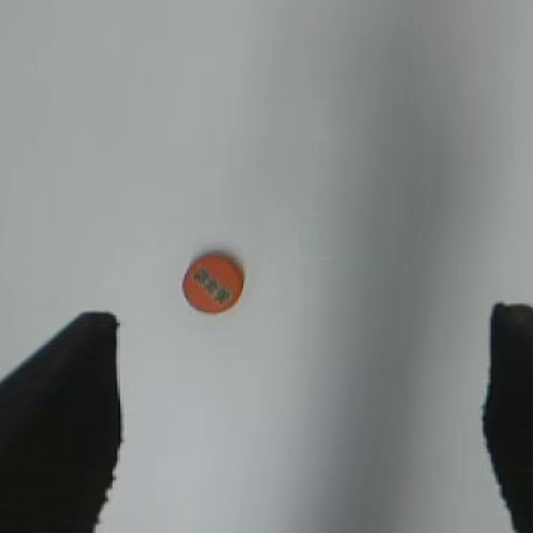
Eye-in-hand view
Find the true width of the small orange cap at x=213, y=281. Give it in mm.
around 29 mm

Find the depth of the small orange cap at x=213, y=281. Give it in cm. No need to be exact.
around 35 cm

